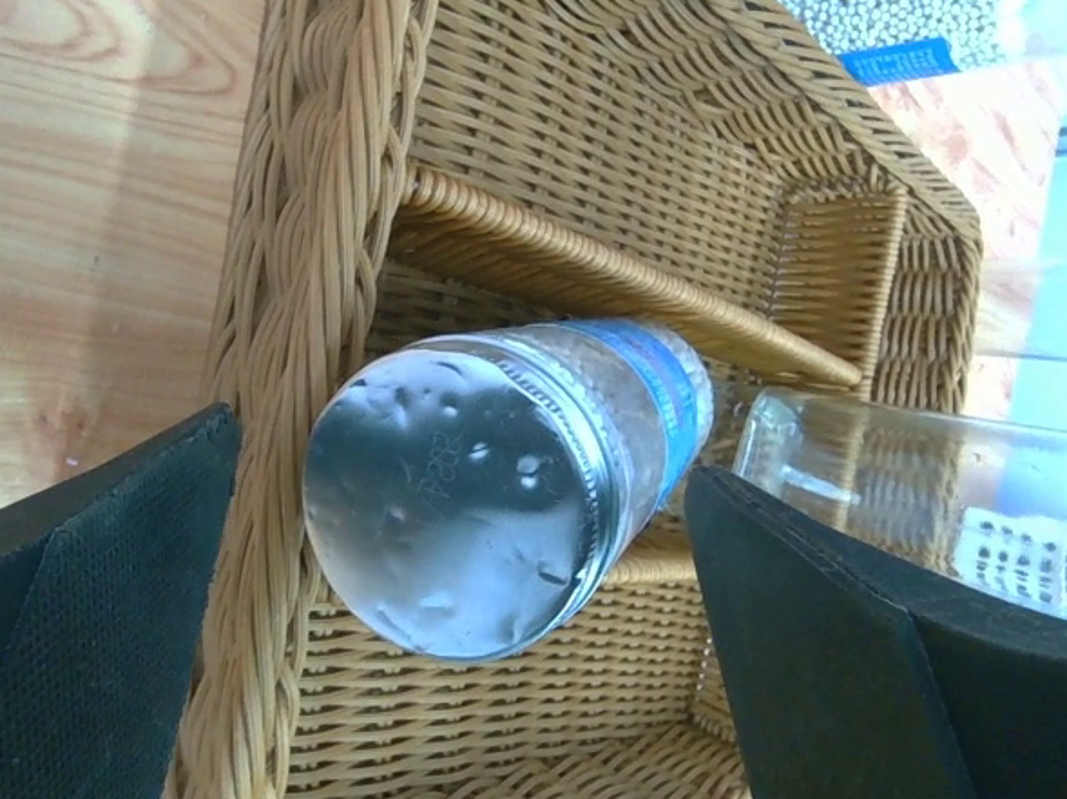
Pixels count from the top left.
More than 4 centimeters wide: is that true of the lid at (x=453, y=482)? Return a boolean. True
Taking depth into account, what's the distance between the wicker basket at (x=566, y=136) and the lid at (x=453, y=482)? About 177 millimeters
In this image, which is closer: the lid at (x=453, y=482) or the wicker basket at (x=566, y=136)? The lid
